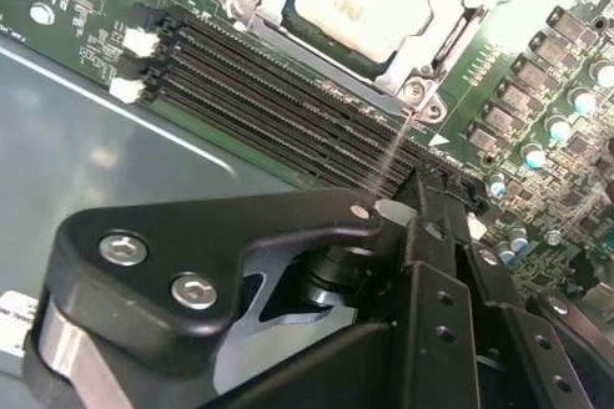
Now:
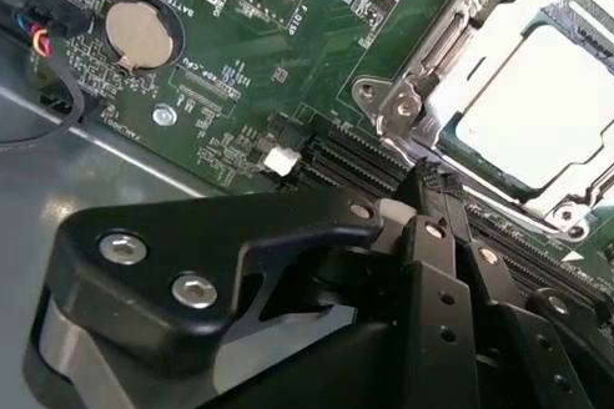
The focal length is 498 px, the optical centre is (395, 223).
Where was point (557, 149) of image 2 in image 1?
[390, 20]
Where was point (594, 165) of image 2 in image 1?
[431, 36]
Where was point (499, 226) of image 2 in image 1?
[362, 111]
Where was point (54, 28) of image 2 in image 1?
out of view
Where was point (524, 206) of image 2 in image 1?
[375, 84]
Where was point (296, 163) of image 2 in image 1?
[155, 46]
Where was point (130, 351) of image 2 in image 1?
on the gripper
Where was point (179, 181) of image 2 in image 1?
[64, 79]
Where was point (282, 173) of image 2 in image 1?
[142, 55]
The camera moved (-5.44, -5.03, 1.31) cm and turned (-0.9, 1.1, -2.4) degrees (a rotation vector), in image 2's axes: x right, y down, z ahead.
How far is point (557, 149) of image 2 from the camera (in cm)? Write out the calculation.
In image 1: (390, 20)
Lens distortion: small
With the camera's turn undone = (390, 20) rotated by (0.9, -1.1, 2.4) degrees = (389, 11)
Shift in x = 389 - 557 = -168 px
Pixels from centre = 389 - 395 = -6 px
Depth = (focal length × move right - pixels from centre × move ahead) / shift = (498 × (-5.44) - (-6) × 1.31) / (-168) = (-2709.12 - (-7.86)) / (-168) = -2701.26 / (-168) = 16.1 cm
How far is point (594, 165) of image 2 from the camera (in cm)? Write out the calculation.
In image 1: (431, 36)
Lens distortion: small
With the camera's turn undone = (431, 36) rotated by (0.9, -1.1, 2.4) degrees = (430, 29)
Shift in x = 430 - 594 = -164 px
Pixels from centre = 430 - 395 = 35 px
Depth = (focal length × move right - pixels from centre × move ahead) / shift = (498 × (-5.44) - 35 × 1.31) / (-164) = (-2709.12 - 45.85) / (-164) = -2754.97 / (-164) = 16.8 cm
